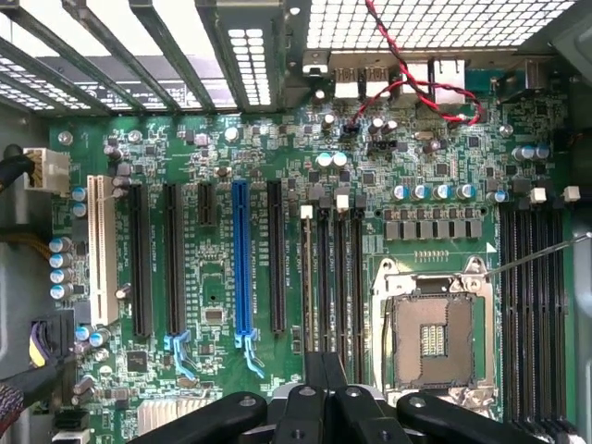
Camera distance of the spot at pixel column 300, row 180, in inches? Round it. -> Around 9 inches.
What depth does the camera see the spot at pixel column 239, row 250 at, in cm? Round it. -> That's 21 centimetres.
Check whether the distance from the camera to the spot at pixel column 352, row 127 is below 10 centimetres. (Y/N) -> N.
